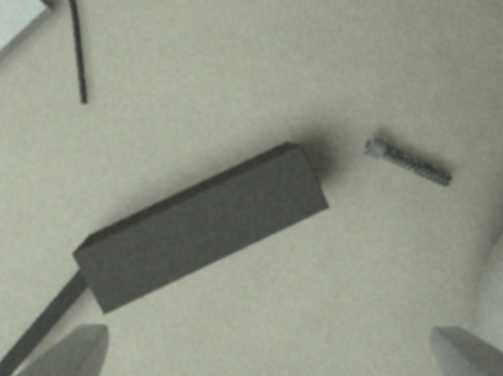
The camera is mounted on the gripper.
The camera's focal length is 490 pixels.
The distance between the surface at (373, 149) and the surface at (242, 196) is 3.8 inches.
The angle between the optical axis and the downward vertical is 10 deg.
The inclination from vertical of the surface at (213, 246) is 90 deg.
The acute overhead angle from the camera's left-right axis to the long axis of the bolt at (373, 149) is 25 deg.
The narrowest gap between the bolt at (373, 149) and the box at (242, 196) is 1.6 inches.
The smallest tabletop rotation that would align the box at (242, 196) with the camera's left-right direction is 25 deg.
